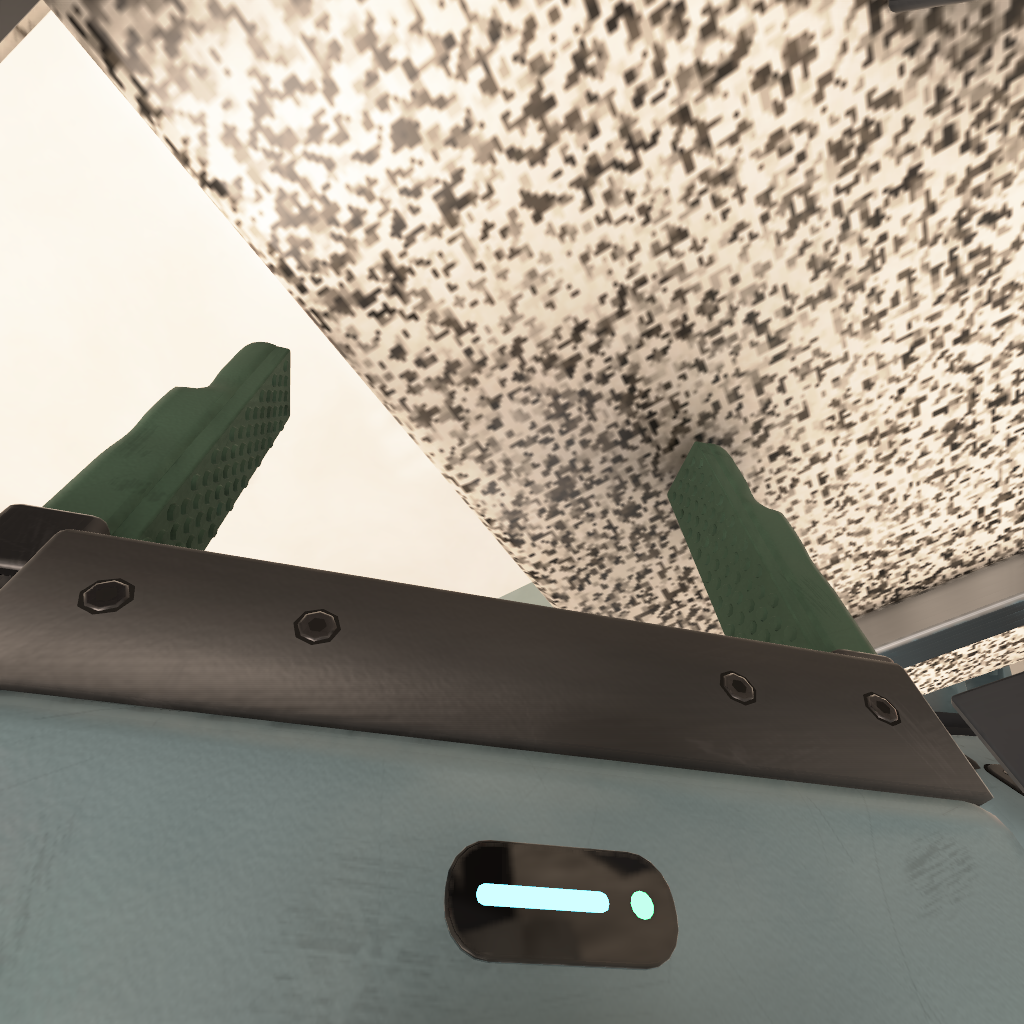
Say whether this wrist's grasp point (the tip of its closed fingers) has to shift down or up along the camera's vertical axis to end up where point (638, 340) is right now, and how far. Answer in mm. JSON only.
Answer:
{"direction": "up", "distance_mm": 22}

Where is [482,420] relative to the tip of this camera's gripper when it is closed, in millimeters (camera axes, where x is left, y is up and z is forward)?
(4, 2, 1)

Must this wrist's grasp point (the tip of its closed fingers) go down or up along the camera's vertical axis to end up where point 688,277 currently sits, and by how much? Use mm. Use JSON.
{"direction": "up", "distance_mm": 34}

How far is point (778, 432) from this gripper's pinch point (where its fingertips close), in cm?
8.5

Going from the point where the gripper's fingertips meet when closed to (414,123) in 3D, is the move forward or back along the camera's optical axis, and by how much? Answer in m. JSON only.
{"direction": "back", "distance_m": 0.042}

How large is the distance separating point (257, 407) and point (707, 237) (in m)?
0.110

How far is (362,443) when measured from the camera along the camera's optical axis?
1.107 meters

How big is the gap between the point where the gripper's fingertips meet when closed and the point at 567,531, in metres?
0.047

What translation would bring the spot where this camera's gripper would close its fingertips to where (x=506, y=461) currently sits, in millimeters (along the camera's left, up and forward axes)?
(-2, -8, 10)

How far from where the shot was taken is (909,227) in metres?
0.130

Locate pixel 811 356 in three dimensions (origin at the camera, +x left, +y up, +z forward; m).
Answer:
(-0.082, 0.043, 0.149)

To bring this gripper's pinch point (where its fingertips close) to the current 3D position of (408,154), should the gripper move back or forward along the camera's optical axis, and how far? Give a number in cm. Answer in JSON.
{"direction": "back", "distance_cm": 3.9}

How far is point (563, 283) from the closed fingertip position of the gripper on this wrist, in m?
0.041

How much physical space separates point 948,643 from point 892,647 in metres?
0.023

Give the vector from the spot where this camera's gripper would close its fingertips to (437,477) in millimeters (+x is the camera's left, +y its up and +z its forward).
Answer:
(157, 52, 1025)

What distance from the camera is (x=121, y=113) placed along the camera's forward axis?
753mm

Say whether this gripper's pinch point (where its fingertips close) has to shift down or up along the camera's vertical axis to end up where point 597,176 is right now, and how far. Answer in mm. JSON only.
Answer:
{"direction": "up", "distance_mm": 50}

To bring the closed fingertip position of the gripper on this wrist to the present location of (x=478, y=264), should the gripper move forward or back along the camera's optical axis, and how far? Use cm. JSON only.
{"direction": "back", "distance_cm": 2.4}

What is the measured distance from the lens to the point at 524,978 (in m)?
0.039

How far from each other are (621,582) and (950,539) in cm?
12.3
